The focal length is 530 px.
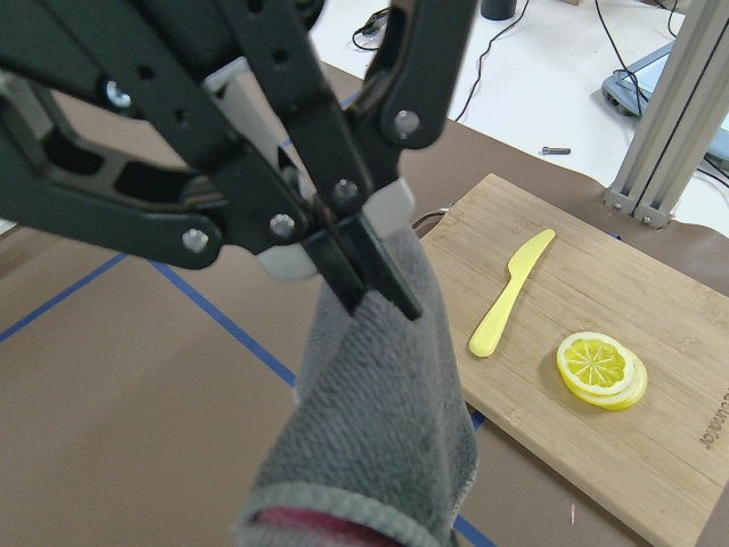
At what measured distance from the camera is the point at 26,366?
1.630 ft

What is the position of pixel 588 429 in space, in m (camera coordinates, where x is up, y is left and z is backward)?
(-0.125, -0.177, -0.418)

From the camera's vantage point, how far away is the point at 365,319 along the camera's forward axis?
144 millimetres

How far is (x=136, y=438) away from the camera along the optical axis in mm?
447

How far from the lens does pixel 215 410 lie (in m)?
0.459

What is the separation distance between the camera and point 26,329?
0.523m

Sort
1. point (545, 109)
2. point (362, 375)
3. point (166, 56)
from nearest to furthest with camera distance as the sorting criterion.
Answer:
point (166, 56)
point (362, 375)
point (545, 109)

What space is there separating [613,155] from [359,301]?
77.7cm

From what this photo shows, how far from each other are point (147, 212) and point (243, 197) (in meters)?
0.022

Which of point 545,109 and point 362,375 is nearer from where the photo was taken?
point 362,375

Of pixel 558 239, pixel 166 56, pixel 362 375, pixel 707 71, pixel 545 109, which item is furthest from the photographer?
pixel 545 109

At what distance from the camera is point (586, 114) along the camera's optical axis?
86.8cm

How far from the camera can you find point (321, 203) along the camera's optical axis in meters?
0.131

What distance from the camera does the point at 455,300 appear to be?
1.646 ft

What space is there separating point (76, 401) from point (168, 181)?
0.421 m

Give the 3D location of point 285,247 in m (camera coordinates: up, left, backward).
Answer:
(0.006, 0.020, -0.132)

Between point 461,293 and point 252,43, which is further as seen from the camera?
point 461,293

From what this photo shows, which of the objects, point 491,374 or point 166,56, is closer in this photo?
point 166,56

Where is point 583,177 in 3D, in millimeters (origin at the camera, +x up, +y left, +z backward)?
(111, -255, -618)

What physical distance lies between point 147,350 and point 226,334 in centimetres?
7.5

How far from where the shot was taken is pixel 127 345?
50.6 cm

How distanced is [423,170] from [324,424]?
21.41 inches

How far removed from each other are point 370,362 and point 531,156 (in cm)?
57.2
